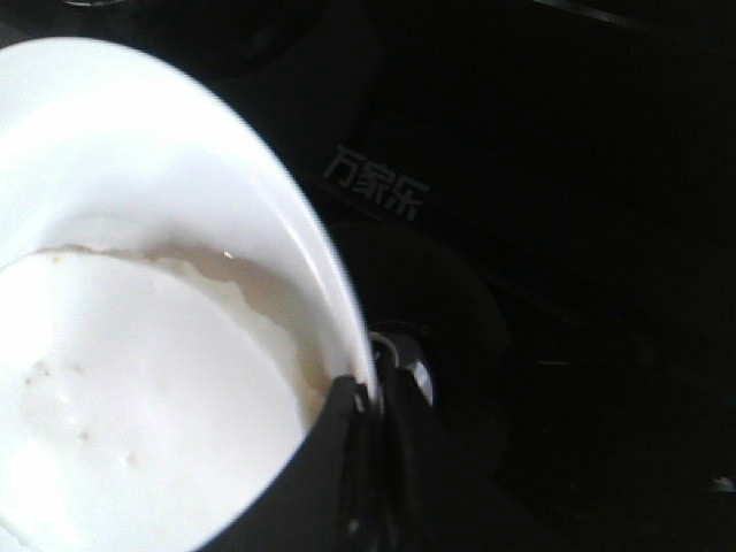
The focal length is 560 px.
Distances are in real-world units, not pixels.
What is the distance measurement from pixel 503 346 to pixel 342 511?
0.138 meters

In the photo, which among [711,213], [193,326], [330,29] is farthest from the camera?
[330,29]

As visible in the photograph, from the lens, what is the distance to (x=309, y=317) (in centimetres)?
12.5

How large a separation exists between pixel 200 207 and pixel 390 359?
8.1 centimetres

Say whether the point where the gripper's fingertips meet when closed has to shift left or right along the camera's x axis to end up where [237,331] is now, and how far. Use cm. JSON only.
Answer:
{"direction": "left", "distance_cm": 3.0}

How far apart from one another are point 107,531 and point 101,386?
0.124 feet

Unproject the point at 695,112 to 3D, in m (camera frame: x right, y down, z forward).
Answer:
(0.108, -0.049, 0.187)

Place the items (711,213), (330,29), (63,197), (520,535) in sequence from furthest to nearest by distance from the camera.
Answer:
(330,29) → (711,213) → (63,197) → (520,535)

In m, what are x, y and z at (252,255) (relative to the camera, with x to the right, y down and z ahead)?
(-0.026, -0.002, 0.130)

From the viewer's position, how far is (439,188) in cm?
21.6

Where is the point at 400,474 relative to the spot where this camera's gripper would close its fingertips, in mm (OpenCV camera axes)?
(2, -2, -37)

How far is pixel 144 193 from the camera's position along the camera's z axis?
0.136 metres

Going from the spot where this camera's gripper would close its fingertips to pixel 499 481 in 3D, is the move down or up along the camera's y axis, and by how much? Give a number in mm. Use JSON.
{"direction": "down", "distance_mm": 42}

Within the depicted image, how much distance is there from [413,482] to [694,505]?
0.142 m

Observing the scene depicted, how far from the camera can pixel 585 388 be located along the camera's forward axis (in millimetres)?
188

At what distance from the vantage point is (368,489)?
0.260 ft

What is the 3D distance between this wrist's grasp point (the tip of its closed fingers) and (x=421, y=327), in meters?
0.090

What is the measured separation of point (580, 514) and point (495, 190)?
112 millimetres

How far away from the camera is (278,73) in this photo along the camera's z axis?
25.0 cm

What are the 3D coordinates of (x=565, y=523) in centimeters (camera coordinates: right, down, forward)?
(6.5, 8.4, 18.4)

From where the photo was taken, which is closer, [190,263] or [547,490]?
[190,263]

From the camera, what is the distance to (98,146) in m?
0.136

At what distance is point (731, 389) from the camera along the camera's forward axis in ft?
0.569

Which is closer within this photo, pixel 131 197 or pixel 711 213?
pixel 131 197

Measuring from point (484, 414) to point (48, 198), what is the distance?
0.487 ft

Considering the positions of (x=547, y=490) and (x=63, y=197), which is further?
(x=547, y=490)

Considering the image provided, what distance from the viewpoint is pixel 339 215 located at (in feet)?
0.753
